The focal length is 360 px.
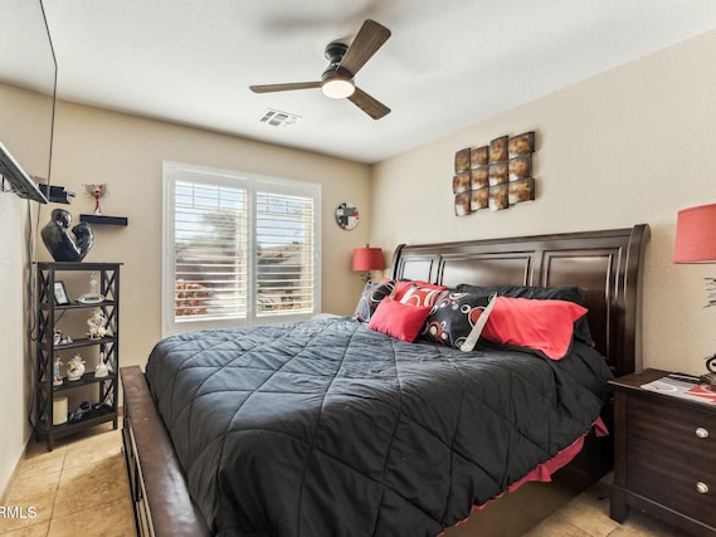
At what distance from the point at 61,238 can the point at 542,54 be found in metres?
3.45

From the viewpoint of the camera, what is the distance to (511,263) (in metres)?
2.96

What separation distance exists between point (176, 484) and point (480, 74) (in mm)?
2874

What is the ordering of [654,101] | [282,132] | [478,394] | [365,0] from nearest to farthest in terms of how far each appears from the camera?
[478,394] < [365,0] < [654,101] < [282,132]

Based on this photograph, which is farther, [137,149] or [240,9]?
[137,149]

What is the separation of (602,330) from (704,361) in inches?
19.2

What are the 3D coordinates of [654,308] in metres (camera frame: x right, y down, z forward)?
(1.82, 0.25, 2.28)

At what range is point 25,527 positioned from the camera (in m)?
1.71

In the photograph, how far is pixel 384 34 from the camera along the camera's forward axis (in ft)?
5.94

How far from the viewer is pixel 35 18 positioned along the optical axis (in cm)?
160

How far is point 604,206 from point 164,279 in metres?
3.59

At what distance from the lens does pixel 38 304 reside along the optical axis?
8.40ft

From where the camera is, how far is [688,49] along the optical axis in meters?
2.19

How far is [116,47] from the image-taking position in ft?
7.22

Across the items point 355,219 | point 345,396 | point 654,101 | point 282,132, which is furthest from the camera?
point 355,219

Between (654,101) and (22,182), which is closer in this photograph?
(22,182)

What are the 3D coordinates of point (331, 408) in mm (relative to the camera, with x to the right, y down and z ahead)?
(-86, 450, 1173)

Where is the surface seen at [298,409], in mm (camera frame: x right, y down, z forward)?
(-188, 446, 1150)

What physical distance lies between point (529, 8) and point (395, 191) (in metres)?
2.51

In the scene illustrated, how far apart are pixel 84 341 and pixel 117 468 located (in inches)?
38.0

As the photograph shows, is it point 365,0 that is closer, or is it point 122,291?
point 365,0

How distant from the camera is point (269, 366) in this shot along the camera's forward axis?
166cm

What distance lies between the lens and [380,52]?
2.31 m
